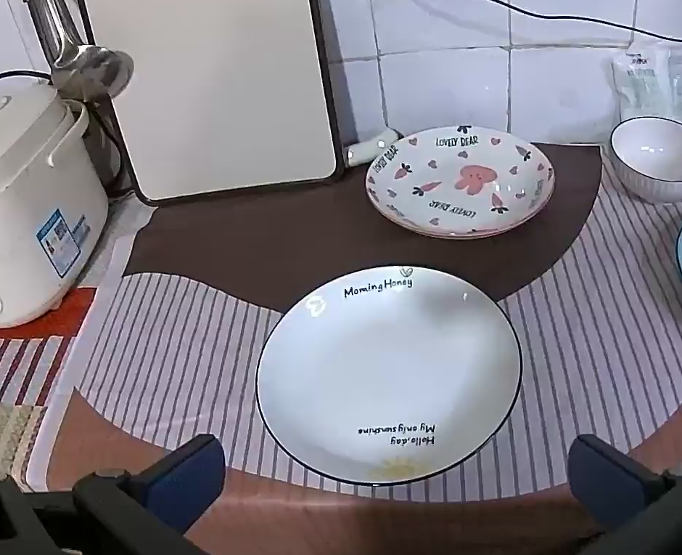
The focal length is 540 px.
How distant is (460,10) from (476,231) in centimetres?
24.2

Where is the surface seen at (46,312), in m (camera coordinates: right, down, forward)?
(-0.329, 0.033, 0.541)

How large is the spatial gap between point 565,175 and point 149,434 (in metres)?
0.502

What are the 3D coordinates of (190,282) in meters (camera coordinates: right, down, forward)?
(-0.155, 0.004, 0.545)

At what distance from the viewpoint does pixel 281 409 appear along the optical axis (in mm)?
414

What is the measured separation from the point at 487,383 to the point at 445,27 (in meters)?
0.380

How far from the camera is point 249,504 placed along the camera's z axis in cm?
36.9

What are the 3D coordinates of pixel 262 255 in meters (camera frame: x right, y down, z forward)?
(-0.081, -0.023, 0.553)

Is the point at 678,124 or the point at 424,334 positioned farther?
the point at 678,124

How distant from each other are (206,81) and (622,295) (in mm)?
470

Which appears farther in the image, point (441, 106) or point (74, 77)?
point (441, 106)

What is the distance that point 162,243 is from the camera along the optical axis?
0.599m

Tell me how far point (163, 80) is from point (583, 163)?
0.485 metres

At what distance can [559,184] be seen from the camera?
0.558 metres

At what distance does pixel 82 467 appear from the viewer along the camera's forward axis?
0.412 m

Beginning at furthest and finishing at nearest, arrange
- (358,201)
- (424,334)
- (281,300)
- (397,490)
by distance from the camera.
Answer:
(358,201)
(281,300)
(424,334)
(397,490)

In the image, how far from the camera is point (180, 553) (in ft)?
0.226

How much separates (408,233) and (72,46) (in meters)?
0.416

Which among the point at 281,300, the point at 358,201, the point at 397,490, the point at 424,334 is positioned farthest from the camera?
the point at 358,201

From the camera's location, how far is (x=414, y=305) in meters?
0.459

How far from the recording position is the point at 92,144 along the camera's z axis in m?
0.618

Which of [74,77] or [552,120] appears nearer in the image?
[74,77]

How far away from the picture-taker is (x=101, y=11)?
0.500 meters
